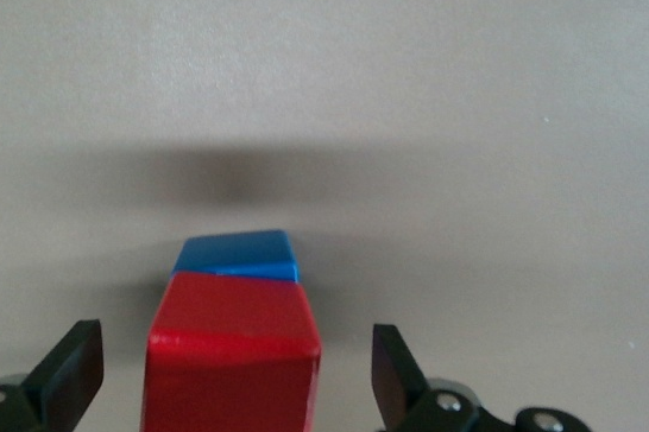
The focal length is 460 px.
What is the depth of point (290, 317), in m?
0.144
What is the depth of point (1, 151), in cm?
21.2
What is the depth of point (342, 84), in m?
0.217
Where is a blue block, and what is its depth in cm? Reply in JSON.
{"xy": [251, 254], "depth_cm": 19.2}
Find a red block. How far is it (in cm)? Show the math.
Position in the image: (233, 343)
Edge pixels: (146, 359), (317, 372)
Size in pixels = sqrt((317 - 146)^2 + (372 - 359)^2) = 171 px
Real size ≈ 4.8 cm
Distance from the camera = focal length * real size / size in pixels = 460 * 4.8 / 171 = 12.9 cm
